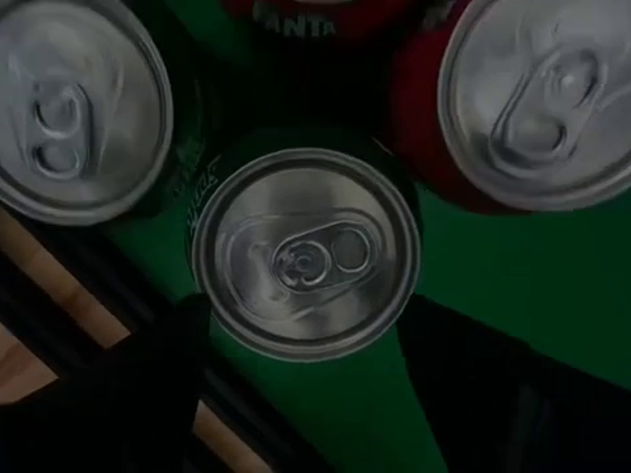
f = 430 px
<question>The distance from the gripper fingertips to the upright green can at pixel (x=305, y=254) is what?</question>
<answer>It's 16 mm.</answer>
